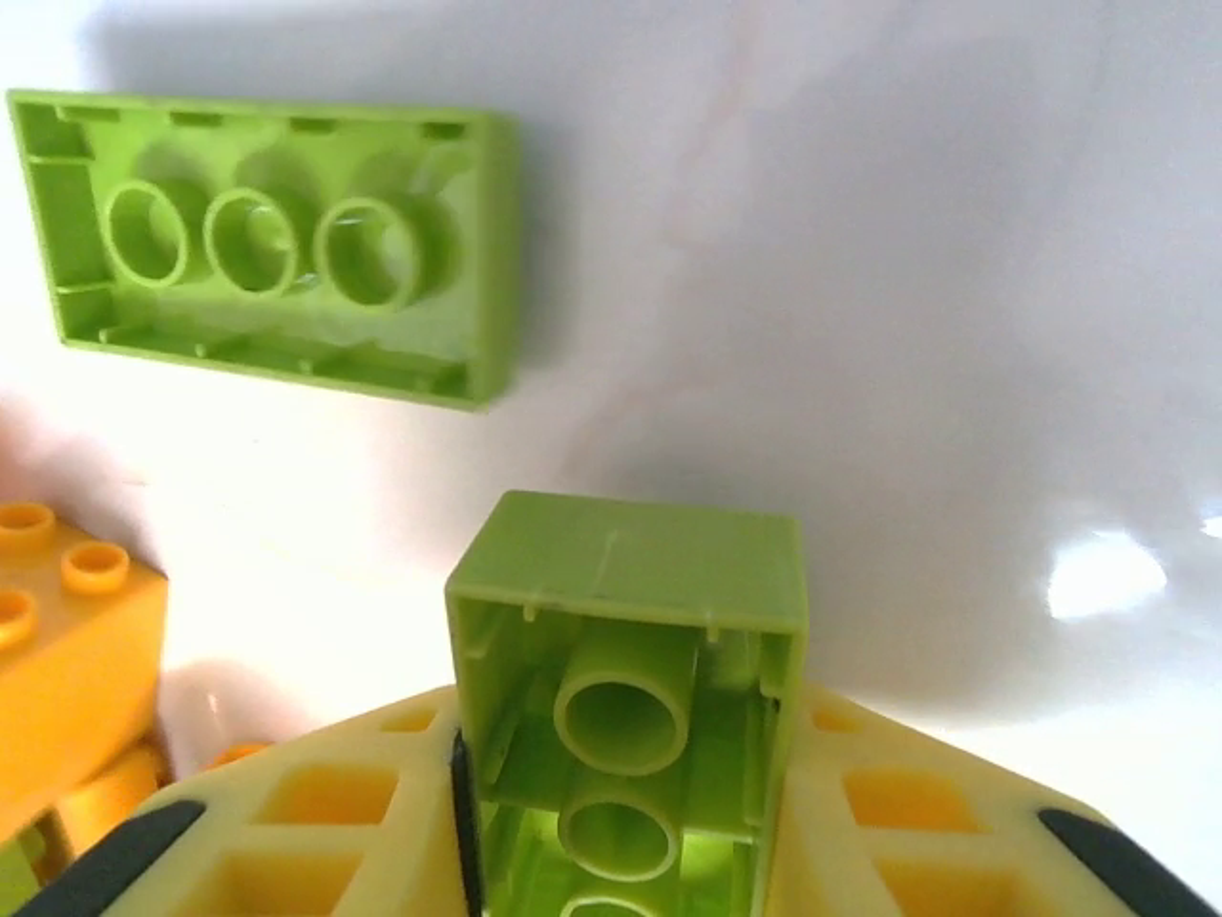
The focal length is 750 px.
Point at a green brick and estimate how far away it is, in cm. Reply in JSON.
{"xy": [631, 635], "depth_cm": 7.6}
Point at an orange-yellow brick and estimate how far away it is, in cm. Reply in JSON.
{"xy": [83, 610], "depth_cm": 11.5}
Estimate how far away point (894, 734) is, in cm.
7.7
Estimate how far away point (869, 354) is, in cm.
8.2
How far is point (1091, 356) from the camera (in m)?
0.08
